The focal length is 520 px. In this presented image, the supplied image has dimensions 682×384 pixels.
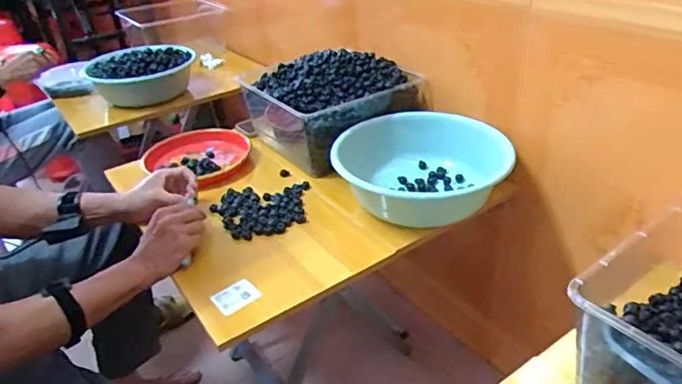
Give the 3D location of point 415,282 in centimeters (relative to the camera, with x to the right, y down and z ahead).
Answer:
(16.7, 20.3, 115.7)

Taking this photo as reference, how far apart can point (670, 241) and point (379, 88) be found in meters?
0.553

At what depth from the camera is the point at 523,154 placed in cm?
89.0

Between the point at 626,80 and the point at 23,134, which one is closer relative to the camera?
the point at 626,80

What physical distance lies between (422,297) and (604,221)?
46.9 cm

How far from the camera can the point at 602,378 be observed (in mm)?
540

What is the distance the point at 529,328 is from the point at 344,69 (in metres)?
0.690

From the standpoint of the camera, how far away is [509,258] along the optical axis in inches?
44.03

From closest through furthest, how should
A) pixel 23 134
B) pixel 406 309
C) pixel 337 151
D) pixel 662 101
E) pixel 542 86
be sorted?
pixel 662 101, pixel 542 86, pixel 337 151, pixel 406 309, pixel 23 134

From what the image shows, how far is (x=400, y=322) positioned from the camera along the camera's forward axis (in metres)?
1.179

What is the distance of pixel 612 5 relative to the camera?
69.7cm

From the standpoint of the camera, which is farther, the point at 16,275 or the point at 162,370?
the point at 162,370

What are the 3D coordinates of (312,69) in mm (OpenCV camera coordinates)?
(-60, -261, 1104)

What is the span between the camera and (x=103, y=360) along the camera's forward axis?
1382mm

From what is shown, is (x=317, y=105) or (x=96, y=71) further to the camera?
(x=96, y=71)

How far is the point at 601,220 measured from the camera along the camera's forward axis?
0.809 metres

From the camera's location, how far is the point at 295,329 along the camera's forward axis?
49.09 inches

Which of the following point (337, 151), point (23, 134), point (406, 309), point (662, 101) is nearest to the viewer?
point (662, 101)

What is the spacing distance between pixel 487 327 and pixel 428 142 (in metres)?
0.463

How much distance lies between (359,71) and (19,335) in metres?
0.747

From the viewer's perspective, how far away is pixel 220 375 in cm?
123.4

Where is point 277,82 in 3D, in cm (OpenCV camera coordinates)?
(-13.8, -23.8, 112.6)

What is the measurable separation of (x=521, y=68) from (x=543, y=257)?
1.464 feet
